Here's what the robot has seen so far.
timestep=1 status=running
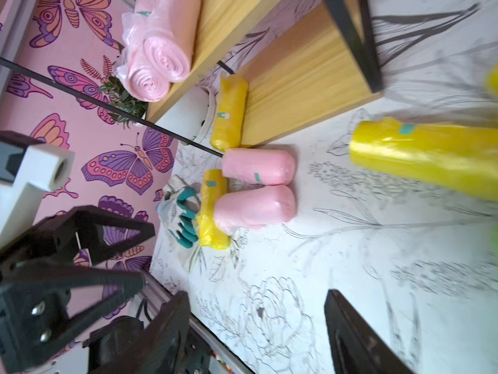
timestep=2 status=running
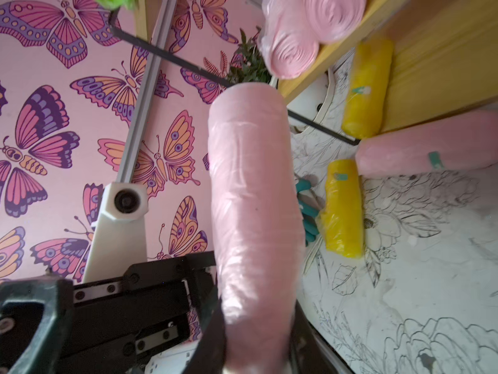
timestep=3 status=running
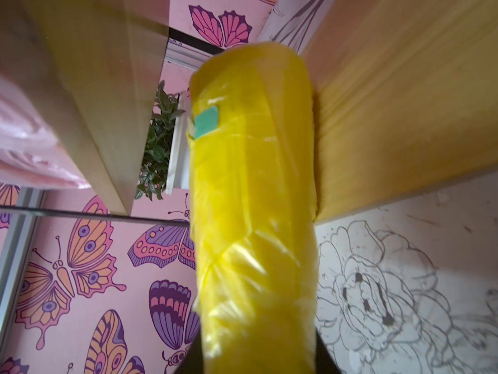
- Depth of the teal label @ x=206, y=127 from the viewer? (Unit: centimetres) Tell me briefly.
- Approximately 7.9 centimetres.
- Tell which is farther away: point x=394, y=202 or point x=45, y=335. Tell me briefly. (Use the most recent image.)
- Point x=45, y=335 is more distant.
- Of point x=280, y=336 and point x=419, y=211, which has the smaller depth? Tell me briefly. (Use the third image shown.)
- Point x=280, y=336 sits closer.
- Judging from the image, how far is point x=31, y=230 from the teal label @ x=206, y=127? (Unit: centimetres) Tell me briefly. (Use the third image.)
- I get 52.2 centimetres.
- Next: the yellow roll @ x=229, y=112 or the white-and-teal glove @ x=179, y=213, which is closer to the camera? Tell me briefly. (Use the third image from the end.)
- The yellow roll, I think.
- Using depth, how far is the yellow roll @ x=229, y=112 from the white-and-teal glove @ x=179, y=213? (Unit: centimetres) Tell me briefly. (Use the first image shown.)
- Around 24.9 centimetres.
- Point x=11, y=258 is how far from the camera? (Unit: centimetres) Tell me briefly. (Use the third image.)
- Roughly 39.1 centimetres.
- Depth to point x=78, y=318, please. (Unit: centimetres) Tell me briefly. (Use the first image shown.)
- It's 16.3 centimetres away.
